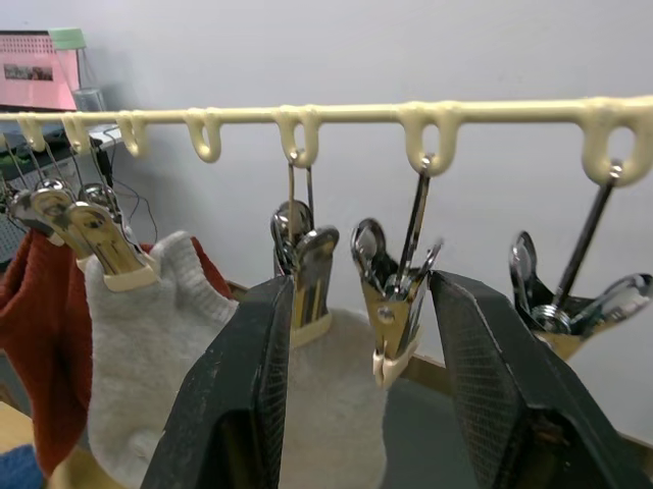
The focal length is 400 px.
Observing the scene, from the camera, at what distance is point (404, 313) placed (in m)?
0.11

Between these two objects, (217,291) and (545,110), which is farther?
(217,291)

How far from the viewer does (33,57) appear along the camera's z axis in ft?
3.44

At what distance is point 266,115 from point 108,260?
0.11 metres

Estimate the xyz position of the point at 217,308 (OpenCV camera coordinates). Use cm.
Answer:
(-6.0, 3.6, 21.5)

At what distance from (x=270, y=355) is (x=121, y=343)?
16.3cm

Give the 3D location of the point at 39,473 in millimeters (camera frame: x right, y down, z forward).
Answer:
(-206, 164, 279)

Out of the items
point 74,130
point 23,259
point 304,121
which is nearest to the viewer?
point 304,121

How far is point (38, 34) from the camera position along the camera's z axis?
40.20 inches

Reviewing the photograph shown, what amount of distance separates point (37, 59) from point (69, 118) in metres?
1.21

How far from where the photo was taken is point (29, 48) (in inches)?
41.05

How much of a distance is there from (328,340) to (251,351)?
9.1 cm

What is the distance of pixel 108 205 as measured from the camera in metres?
0.17

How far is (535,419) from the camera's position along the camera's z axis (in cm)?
5.8

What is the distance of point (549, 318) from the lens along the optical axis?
0.09 m

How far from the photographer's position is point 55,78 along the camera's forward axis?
1046 millimetres

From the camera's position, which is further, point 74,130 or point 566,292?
point 74,130

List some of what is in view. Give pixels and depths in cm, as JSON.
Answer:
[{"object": "empty clip", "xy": [393, 307], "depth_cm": 11.2}]
